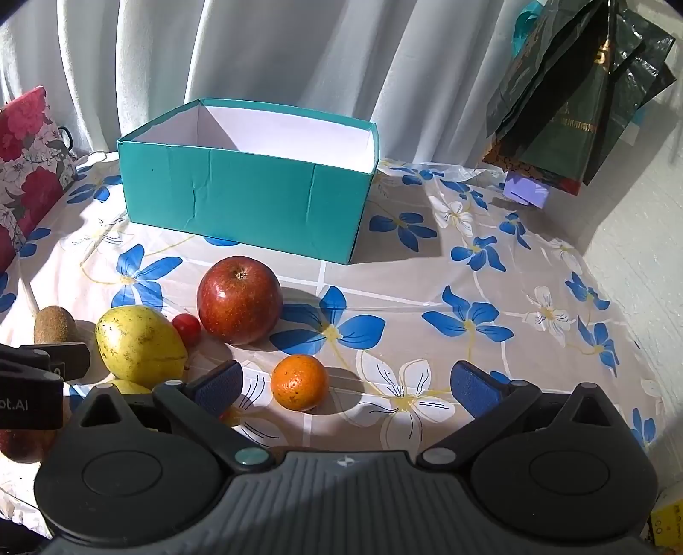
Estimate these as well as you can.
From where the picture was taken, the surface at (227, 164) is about 27.1 cm away.
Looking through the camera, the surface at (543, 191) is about 42.6 cm away.
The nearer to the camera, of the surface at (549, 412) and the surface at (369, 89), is the surface at (549, 412).
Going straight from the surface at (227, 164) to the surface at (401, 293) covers 22.1 cm.
